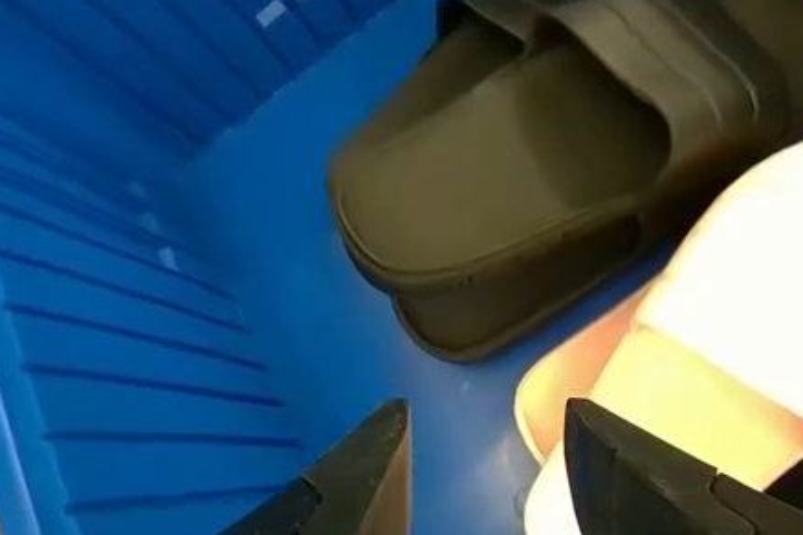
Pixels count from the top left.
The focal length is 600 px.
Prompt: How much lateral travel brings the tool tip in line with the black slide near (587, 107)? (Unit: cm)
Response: Should be 6 centimeters to the right.

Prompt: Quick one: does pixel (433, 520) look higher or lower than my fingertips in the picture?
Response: Pixel (433, 520) is lower in the picture.

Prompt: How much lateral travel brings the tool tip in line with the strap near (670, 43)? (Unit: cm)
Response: Should be 9 centimeters to the right.

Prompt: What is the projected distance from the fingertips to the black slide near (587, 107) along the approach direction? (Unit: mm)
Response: I'd say 211 millimeters.

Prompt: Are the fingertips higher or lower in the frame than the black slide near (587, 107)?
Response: In the frame, the fingertips appear lower than the black slide near (587, 107).

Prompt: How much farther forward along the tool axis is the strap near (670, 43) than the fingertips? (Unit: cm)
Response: The strap near (670, 43): 19 centimeters.

